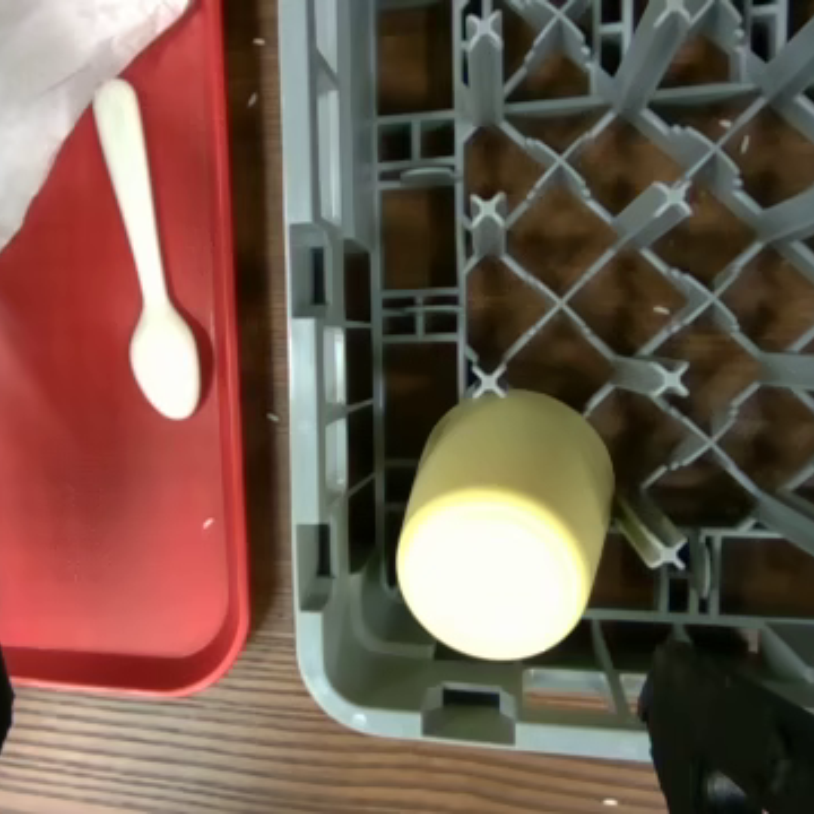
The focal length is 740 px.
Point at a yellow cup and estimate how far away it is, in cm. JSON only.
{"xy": [505, 523], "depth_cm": 21.1}
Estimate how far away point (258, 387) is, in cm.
34.0
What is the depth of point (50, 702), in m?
0.382
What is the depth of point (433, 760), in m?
0.334
